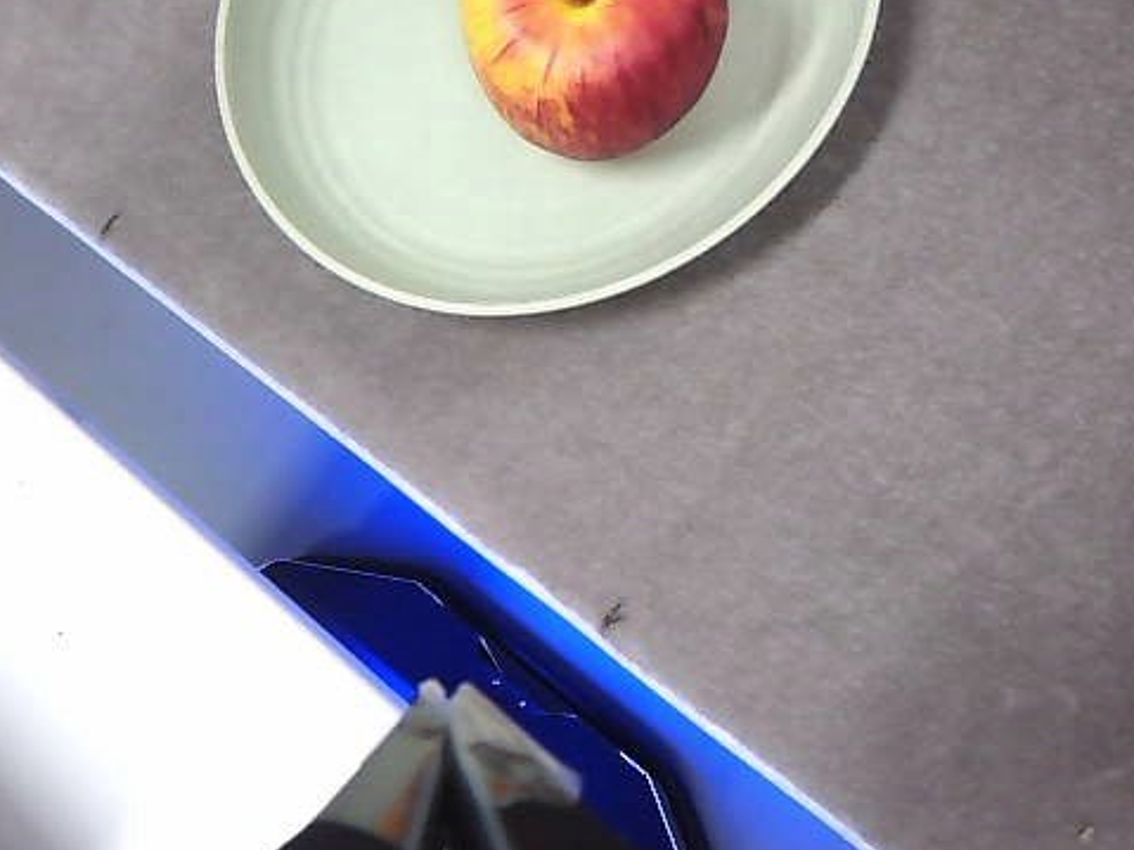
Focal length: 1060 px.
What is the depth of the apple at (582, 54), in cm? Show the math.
True span ≈ 6.5 cm
Edge pixels: (469, 54), (718, 54)
Span in the image = 718 - 469 = 249 px
Distance = focal length * true span / span in the image = 1060 * 6.5 / 249 = 27.7 cm
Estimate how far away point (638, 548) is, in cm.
30.9
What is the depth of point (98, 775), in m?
0.342
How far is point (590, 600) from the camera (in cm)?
31.0
